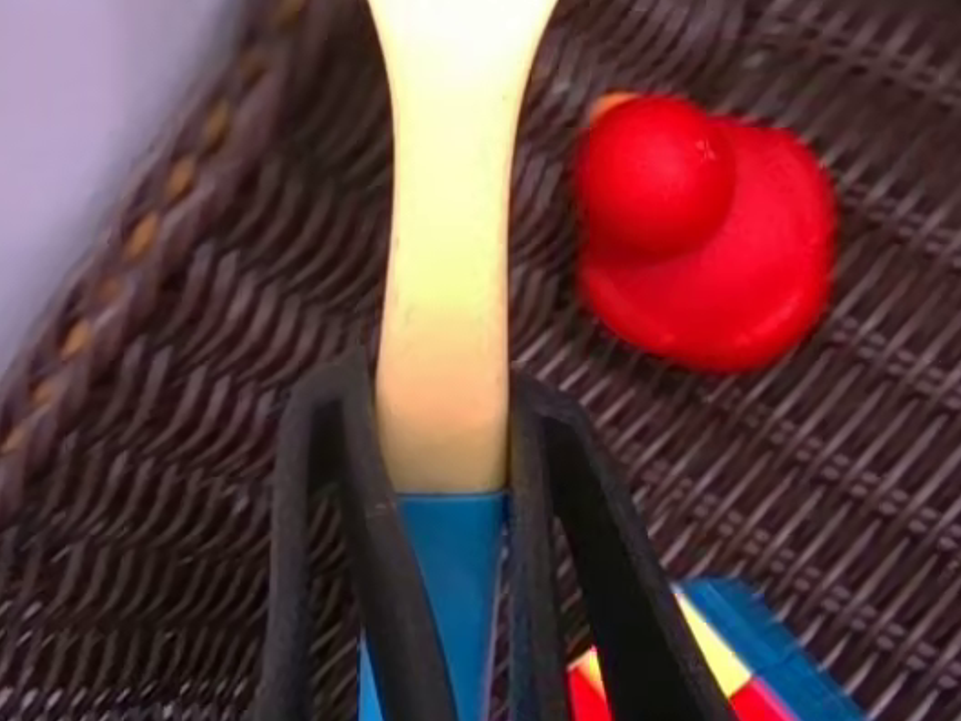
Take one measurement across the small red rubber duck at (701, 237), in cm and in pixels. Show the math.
Actual span ≈ 4.7 cm
Opposite edges: (577, 200), (831, 277)
Span in pixels = √((831 − 577)² + (277 − 200)²) = 265 px
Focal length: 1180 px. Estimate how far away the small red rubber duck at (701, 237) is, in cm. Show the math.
Depth = focal length × actual span ÷ span in pixels = 1180 × 4.7 ÷ 265 = 20.9 cm
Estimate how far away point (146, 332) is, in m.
0.19
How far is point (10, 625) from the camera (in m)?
0.22
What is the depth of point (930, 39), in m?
0.22
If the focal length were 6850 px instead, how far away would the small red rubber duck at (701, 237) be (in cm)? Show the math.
Depth = focal length × actual span ÷ span in pixels = 6850 × 4.7 ÷ 265 = 121.5 cm
